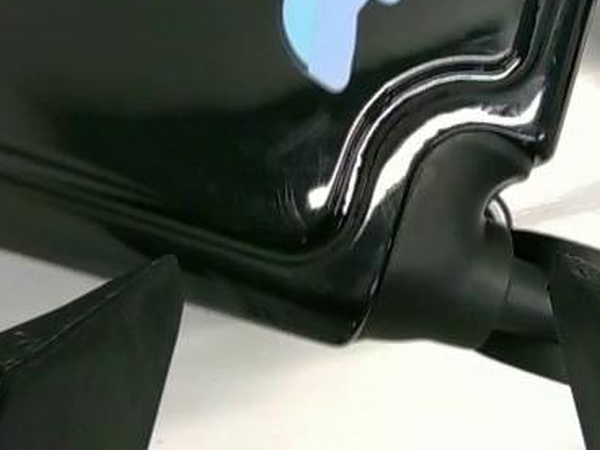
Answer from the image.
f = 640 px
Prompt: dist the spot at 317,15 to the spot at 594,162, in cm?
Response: 31.3 centimeters.

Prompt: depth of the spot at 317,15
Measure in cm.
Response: 17.4 centimeters.

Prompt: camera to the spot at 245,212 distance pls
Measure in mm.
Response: 173 millimeters.

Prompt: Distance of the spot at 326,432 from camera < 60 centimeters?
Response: Yes.

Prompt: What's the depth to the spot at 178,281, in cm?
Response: 15.5 centimeters.

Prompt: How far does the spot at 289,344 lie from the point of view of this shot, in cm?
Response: 41.2 centimeters.

